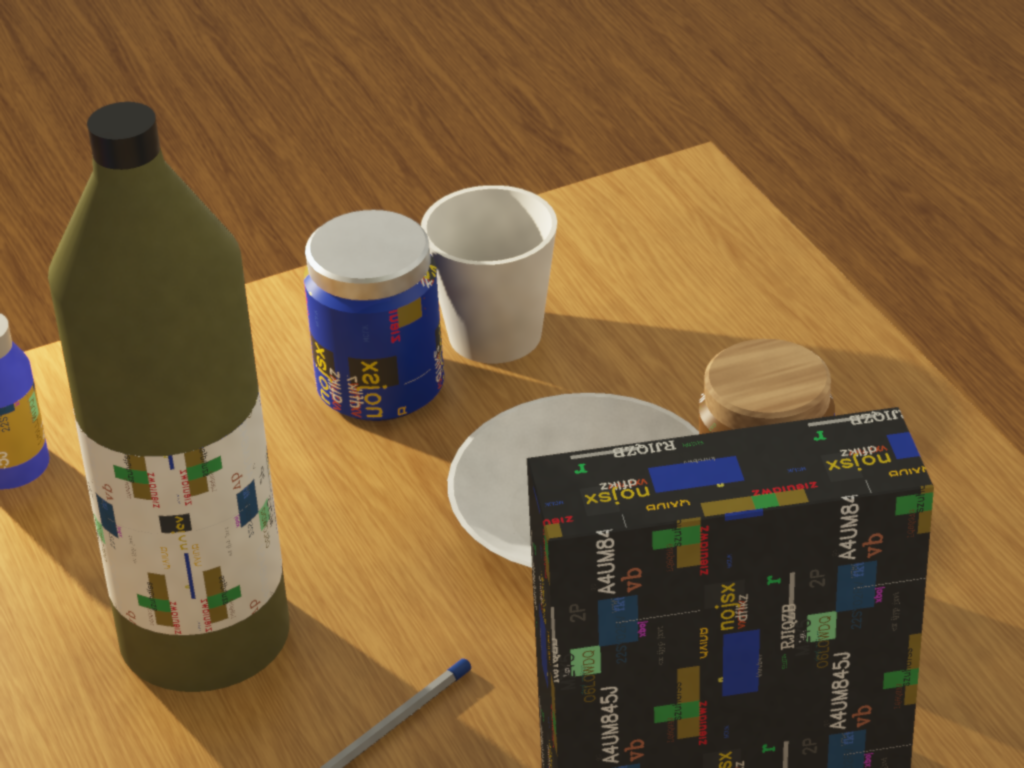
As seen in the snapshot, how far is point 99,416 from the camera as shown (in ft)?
3.878

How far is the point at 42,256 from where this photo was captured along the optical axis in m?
3.020

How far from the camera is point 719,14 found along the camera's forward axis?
3383 millimetres

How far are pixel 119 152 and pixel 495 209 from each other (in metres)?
0.403

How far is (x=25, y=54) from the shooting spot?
11.077 ft

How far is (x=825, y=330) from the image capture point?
1.491m

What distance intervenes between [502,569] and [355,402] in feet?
0.482

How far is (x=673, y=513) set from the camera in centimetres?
106.6

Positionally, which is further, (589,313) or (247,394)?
(589,313)

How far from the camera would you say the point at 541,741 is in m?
1.204

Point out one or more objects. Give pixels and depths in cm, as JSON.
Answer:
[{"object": "cup", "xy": [493, 292], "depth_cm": 143.7}, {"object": "jar", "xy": [374, 315], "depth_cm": 139.0}]

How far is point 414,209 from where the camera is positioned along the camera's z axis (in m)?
3.064

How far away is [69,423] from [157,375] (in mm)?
311

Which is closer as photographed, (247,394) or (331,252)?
(247,394)

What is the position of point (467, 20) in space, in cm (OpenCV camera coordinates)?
(-5.9, -48.1, 339.7)

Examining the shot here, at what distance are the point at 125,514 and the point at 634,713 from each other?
0.871ft

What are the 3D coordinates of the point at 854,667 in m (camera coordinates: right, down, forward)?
(0.151, 0.125, 1.134)

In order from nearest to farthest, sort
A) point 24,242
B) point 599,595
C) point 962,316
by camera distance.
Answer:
point 599,595
point 962,316
point 24,242
